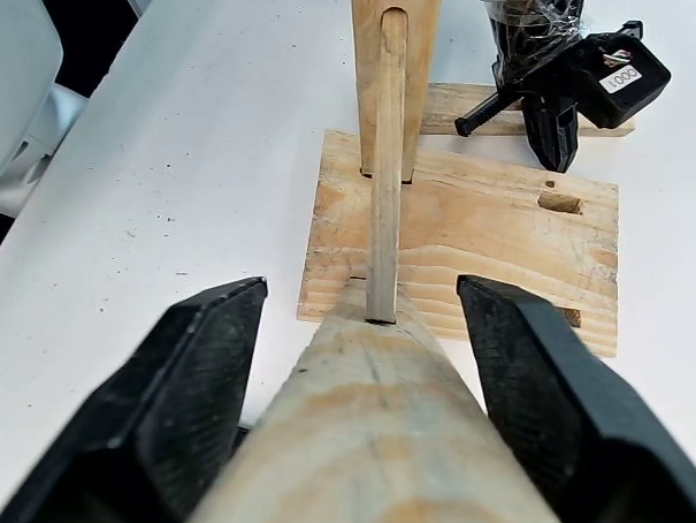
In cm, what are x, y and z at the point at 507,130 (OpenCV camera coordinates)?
(13.9, -11.3, 30.5)

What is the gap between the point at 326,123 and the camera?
293 millimetres

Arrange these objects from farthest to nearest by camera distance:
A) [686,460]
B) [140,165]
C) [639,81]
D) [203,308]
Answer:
[140,165]
[639,81]
[203,308]
[686,460]

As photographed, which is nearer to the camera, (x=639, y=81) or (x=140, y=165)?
(x=639, y=81)

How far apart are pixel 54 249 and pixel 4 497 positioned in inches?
6.53

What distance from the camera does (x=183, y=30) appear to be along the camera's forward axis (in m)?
0.296

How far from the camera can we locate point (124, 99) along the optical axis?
0.280 m

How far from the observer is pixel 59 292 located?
25.0 cm

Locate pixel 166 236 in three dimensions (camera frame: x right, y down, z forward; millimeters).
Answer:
(-135, -18, 264)

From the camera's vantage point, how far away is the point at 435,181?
0.770ft

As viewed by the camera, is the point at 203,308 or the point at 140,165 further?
the point at 140,165

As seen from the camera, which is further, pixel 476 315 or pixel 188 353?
pixel 476 315

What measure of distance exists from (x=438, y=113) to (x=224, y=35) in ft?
0.620

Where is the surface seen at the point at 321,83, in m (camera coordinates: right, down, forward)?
(-0.022, -0.149, 0.300)

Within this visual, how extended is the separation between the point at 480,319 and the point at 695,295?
34.8 cm

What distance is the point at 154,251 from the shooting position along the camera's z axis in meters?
0.262

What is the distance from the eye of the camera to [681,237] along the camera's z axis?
309 millimetres

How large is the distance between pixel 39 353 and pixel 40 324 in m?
0.020

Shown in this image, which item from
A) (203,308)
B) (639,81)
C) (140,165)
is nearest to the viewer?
(203,308)

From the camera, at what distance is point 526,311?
0.068 m

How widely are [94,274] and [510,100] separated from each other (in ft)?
1.067

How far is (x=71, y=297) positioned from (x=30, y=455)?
10.6 cm

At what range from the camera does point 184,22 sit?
0.297 meters
